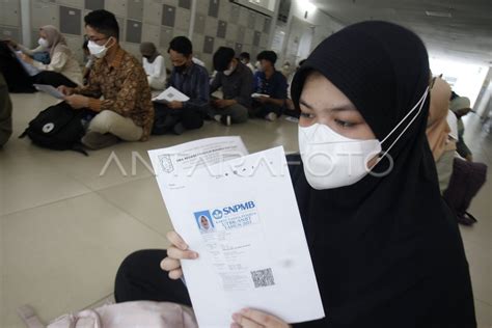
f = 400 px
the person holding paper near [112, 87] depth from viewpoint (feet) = 8.8
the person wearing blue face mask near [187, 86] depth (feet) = 11.4
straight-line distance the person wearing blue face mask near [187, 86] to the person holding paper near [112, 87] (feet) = 3.0
